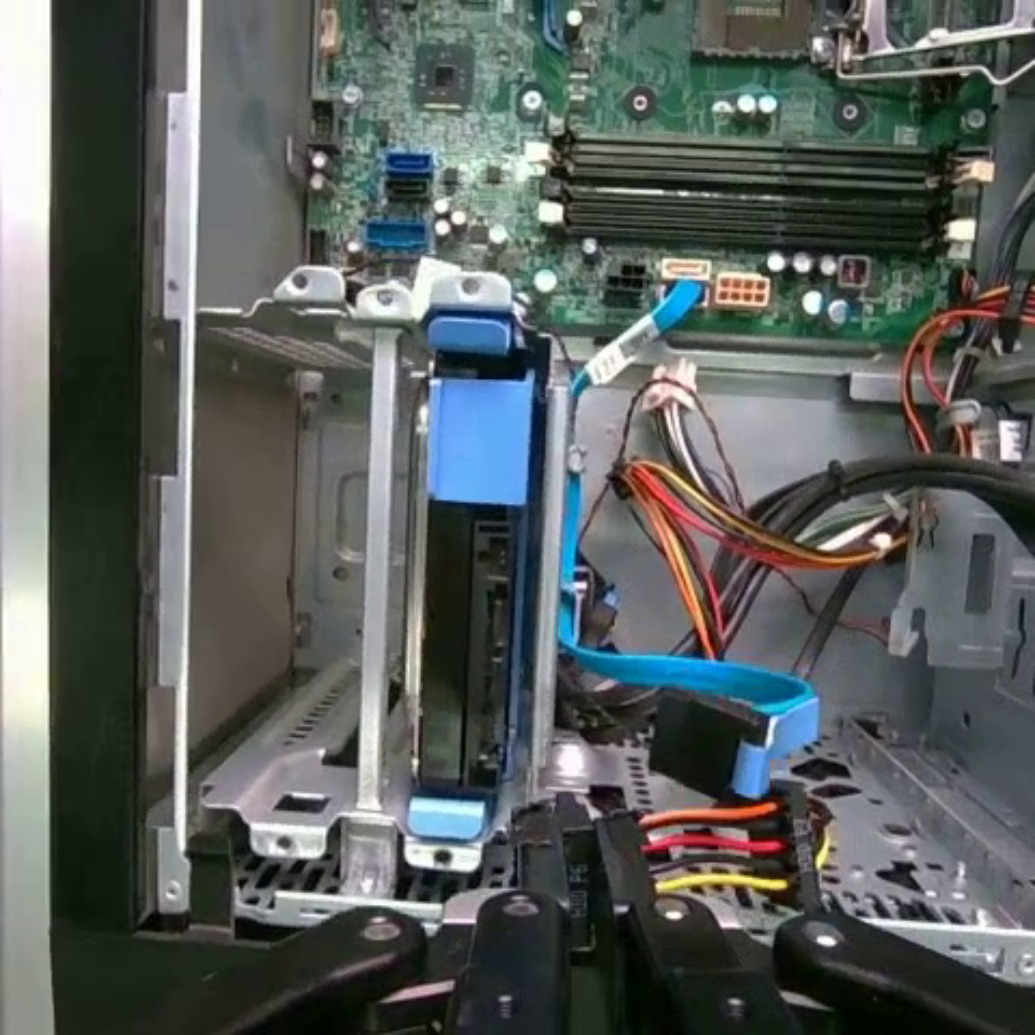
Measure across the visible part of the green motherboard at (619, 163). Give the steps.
Physical span ~ 23.0 cm
Edges: (310, 153), (962, 176)
Span in the image = sqrt((962 - 310)**2 + (176 - 153)**2) = 652 px
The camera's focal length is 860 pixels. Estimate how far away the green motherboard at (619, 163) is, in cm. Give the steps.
Depth = focal length * physical span / span in the image = 860 * 23.0 / 652 = 30.3 cm
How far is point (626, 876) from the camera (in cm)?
12.7
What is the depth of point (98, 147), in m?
0.165
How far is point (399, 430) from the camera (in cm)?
19.2
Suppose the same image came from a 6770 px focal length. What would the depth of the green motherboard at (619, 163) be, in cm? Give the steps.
Depth = focal length * physical span / span in the image = 6770 * 23.0 / 652 = 238.8 cm
